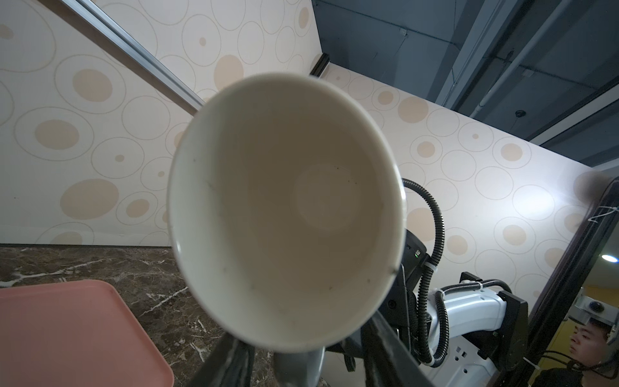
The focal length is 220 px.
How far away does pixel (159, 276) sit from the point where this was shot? 58.0 centimeters
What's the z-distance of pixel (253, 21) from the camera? 61.2 centimeters
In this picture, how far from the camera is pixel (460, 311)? 31.1 centimeters
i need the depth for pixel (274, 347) 6.6 centimeters
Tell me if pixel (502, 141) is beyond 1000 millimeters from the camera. no
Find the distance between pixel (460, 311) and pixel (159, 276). 67.6 centimeters
